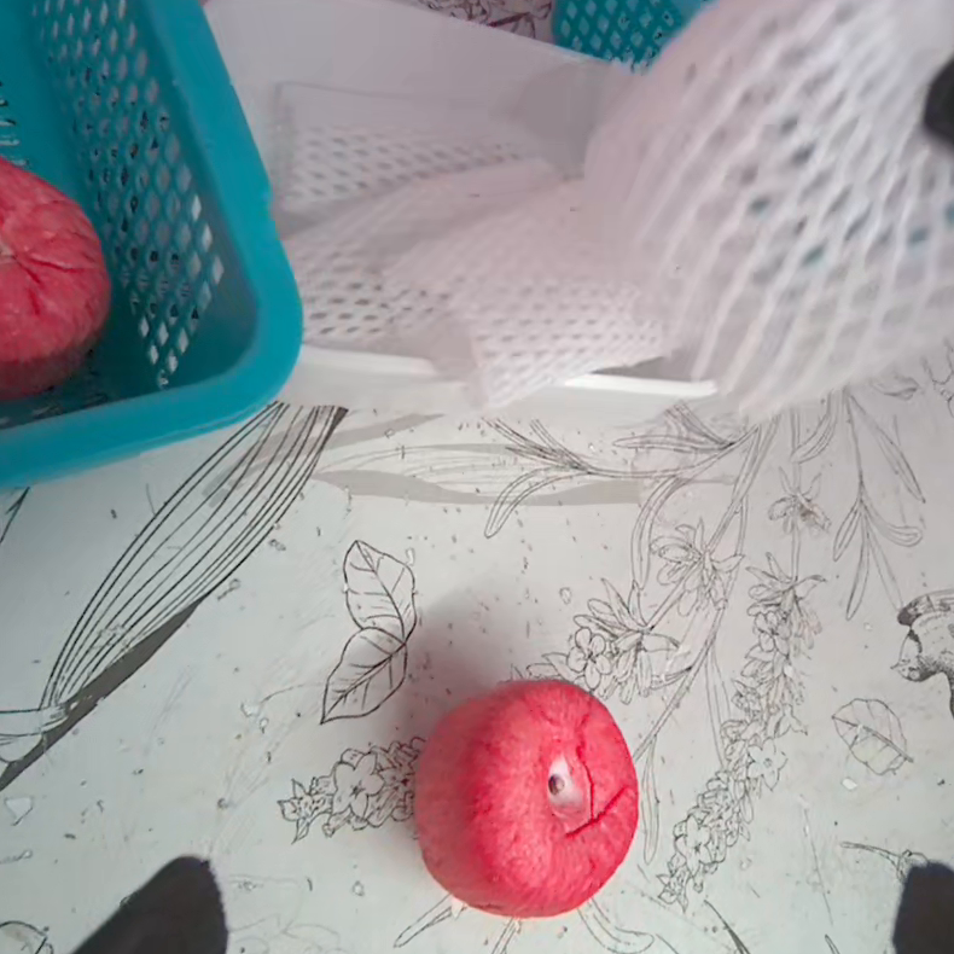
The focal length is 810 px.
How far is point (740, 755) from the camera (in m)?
0.366
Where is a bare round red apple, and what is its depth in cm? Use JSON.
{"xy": [527, 772], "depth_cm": 25.3}
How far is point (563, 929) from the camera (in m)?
0.310
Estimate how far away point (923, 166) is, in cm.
16.1
